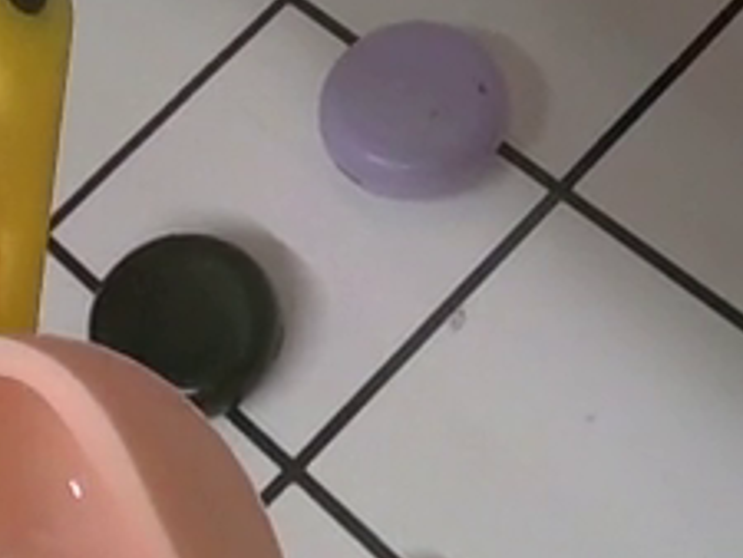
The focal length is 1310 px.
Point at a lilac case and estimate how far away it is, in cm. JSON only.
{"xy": [414, 110], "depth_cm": 33.3}
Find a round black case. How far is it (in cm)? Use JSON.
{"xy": [183, 315], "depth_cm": 32.6}
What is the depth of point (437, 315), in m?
0.332
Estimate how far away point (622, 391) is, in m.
0.314
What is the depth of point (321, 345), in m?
0.334
